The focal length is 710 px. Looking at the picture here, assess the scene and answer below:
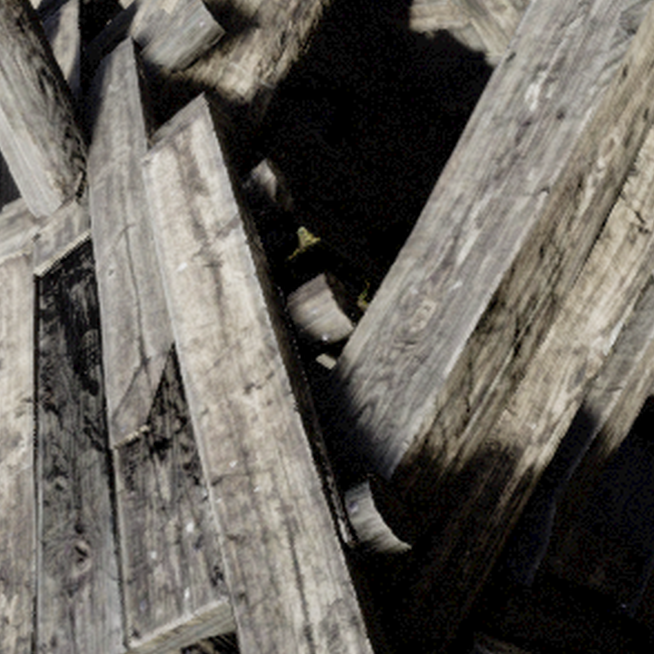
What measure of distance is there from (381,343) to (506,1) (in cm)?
472

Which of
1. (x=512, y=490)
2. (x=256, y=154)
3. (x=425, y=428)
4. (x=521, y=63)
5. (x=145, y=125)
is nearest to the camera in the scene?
(x=425, y=428)

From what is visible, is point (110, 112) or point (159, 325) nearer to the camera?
point (159, 325)

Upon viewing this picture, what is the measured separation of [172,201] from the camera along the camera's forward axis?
9.30ft

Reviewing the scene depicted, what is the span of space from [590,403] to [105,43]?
3.51 meters

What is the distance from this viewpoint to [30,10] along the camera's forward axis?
364cm

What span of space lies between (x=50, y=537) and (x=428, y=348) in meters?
1.48

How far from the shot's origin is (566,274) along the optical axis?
2437 mm

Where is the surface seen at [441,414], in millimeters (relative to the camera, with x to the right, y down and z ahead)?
(336, 272, 2122)

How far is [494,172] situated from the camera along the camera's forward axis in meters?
2.38

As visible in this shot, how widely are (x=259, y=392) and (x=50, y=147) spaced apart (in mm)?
2067

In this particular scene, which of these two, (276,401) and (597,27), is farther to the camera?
(597,27)

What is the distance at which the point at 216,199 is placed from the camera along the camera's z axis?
2.70 meters

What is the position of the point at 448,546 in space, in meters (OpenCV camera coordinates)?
(0.39, 0.73, 2.29)

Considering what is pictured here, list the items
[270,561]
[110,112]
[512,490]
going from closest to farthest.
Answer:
[270,561] < [512,490] < [110,112]

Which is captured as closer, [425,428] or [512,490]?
[425,428]

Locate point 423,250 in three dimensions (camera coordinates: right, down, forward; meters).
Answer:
(0.31, -0.23, 2.37)

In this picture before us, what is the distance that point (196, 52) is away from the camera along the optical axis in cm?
401

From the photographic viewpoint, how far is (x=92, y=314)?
298cm

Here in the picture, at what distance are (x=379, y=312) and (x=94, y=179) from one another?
6.07 feet

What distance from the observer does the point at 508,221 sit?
2261 mm

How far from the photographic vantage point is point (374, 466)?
2.06m

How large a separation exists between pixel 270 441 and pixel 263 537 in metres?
0.28
